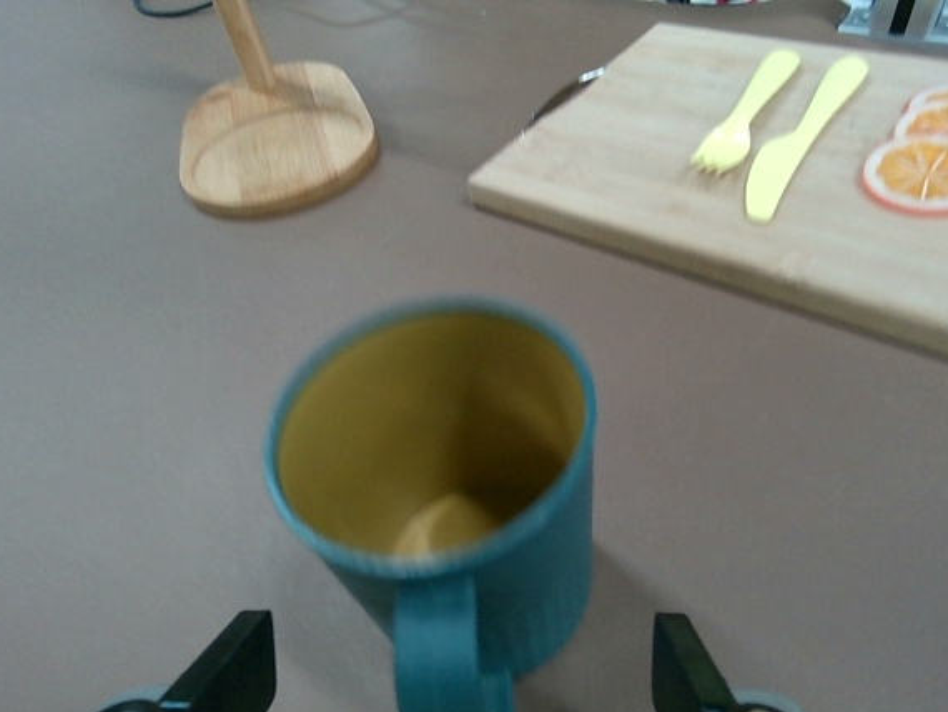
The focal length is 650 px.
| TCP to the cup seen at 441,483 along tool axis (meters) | 0.08 |
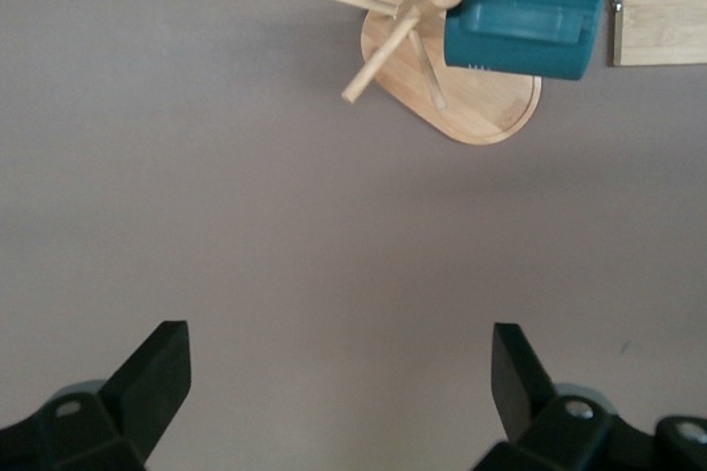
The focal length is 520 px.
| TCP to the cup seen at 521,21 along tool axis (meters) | 0.16 |
